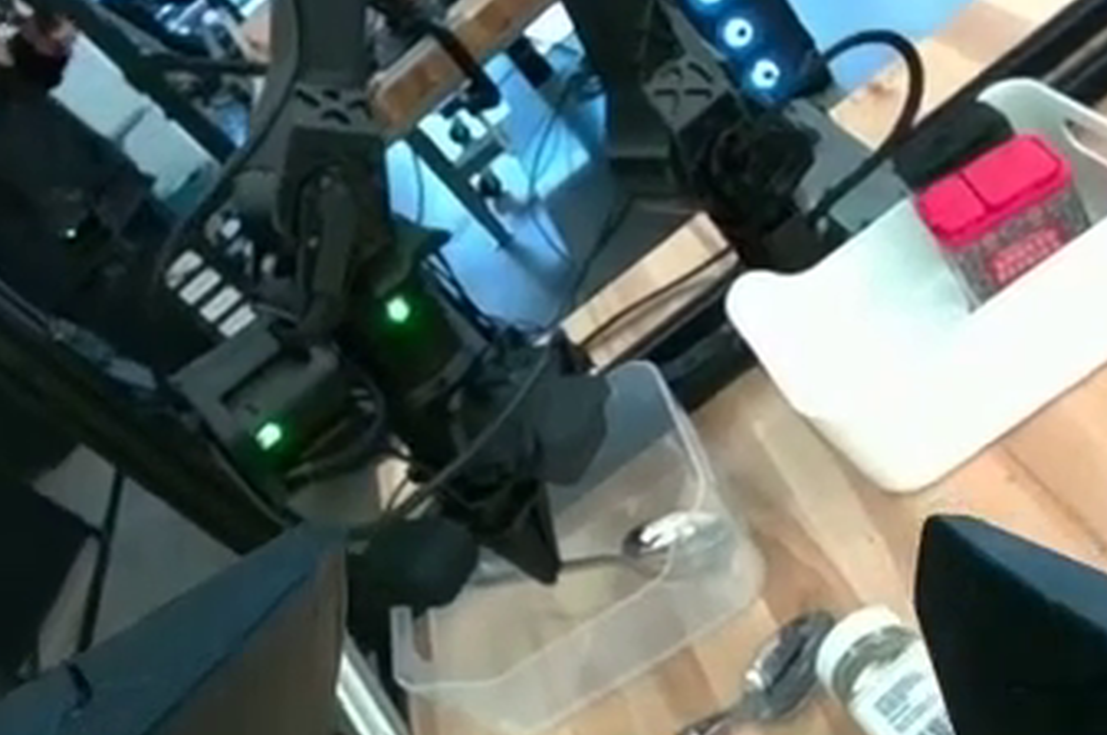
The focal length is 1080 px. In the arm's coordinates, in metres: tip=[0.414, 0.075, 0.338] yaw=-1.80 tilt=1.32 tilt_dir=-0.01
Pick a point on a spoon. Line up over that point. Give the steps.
Spoon: pixel (780, 671)
Going straight down, the gripper lands: below the image
Offset right in the image ≈ -0.144 m
Offset up in the image ≈ 0.234 m
Image right, in the arm's axes = (cos(yaw), sin(yaw)) = (cos(-1.80), sin(-1.80)) = (-0.227, -0.974)
Image up, in the arm's axes = (-sin(yaw), cos(yaw)) = (0.974, -0.227)
Move = offset right × image right + offset up × image up = -0.144 × (-0.227, -0.974) + 0.234 × (0.974, -0.227) = (0.261, 0.087) m
Goal = tip + move = (0.414, 0.075) + (0.261, 0.087) = (0.675, 0.162) m
Length of the move = √(0.261² + 0.087²) = 0.275 m
Lined up before moving (within 0.02 m)? 0.275 ≥ 0.02, so no
